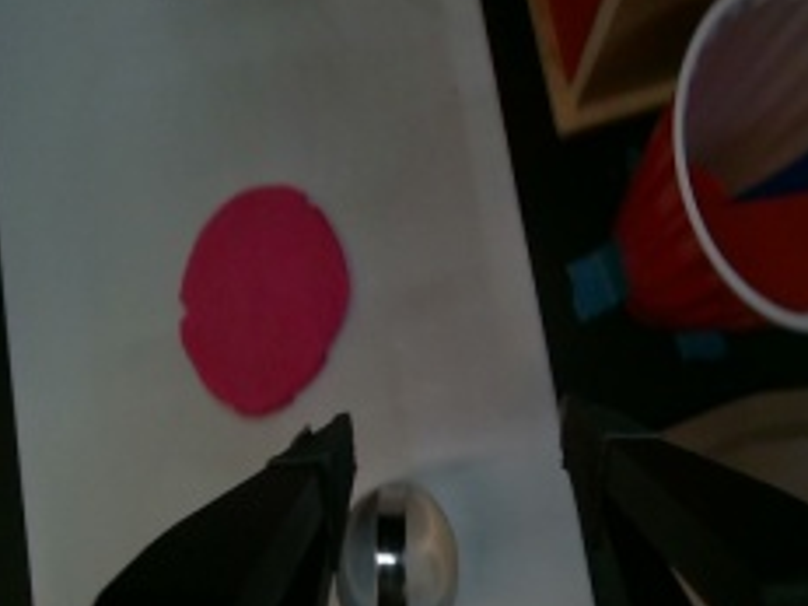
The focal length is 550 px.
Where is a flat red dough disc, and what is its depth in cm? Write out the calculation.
Location: (264, 292)
Edges: (185, 260), (339, 337)
Apparent size = √((339 - 185)² + (337 - 260)²) = 172 px
Real size ≈ 8.1 cm
Distance = focal length · real size / apparent size = 550 · 8.1 / 172 = 25.9 cm
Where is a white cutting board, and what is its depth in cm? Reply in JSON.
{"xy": [369, 138], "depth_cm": 27.7}
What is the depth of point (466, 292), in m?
0.27
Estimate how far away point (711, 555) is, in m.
0.08
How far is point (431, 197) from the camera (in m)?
0.28
